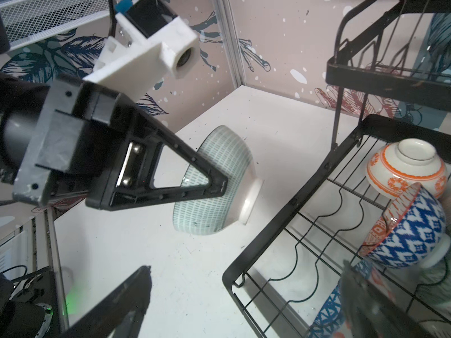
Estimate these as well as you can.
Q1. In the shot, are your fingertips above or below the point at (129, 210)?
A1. below

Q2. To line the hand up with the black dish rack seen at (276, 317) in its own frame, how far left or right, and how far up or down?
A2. 4.3 centimetres right; 20.6 centimetres down

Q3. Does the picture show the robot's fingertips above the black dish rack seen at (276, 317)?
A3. yes

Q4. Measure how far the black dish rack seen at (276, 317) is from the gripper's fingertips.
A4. 22.7 centimetres

